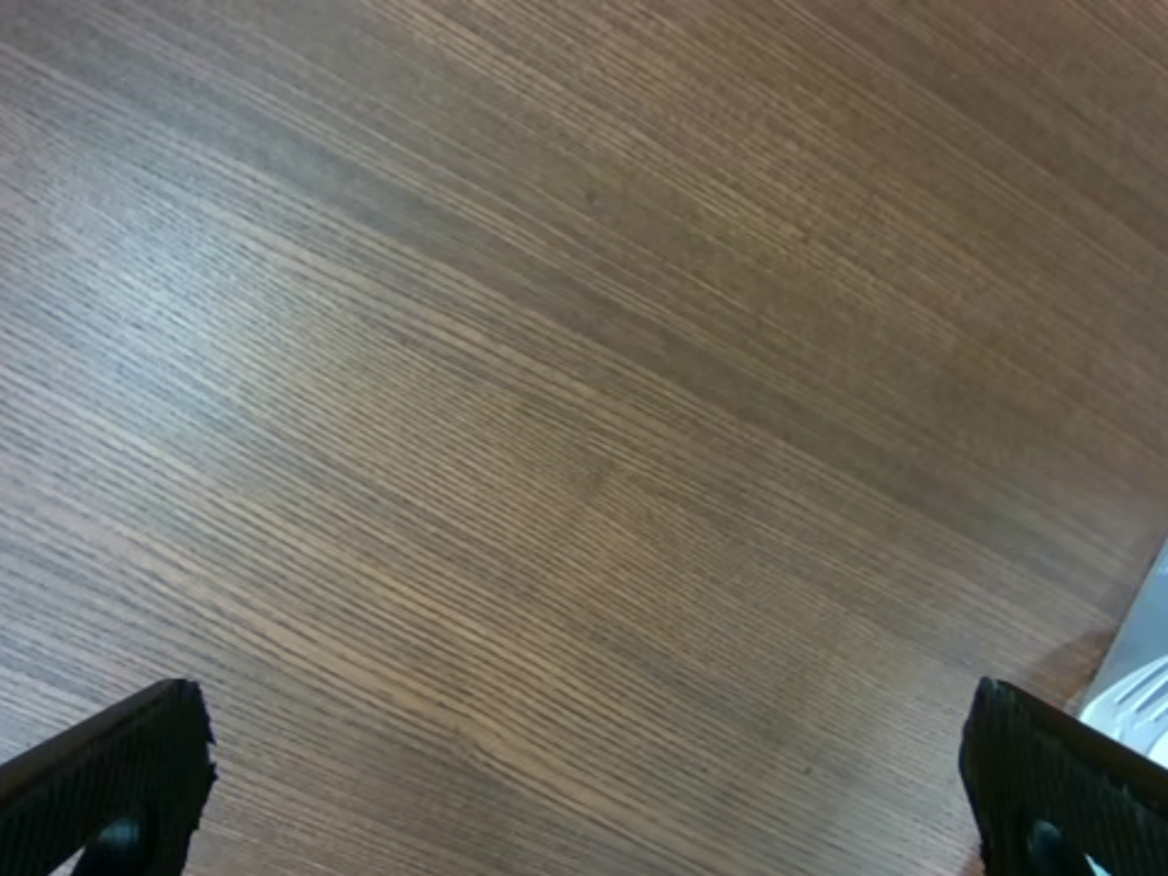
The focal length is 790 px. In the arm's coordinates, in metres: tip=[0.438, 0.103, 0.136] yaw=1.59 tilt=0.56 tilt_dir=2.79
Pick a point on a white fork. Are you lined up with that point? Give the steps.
White fork: at (1137, 719)
Where the gripper would land: (477, 581)
Error right in the picture ~ 0.245 m
Error up in the picture ~ -0.054 m
Picture right, in the arm's axes = (cos(yaw), sin(yaw)) = (cos(1.59), sin(1.59)) = (-0.019, 1.000)
Picture up, in the arm's axes = (-sin(yaw), cos(yaw)) = (-1.000, -0.019)
Move = error right * picture right + error up * picture up = 0.245 * (-0.019, 1.000) + (-0.054) * (-1.000, -0.019) = (0.049, 0.246) m
Goal = tip + move = (0.438, 0.103) + (0.049, 0.246) = (0.487, 0.349) m
Length of the move = sqrt(0.049**2 + 0.246**2) = 0.251 m
Lined up (within 0.02 m)? 0.251 >= 0.02, so no
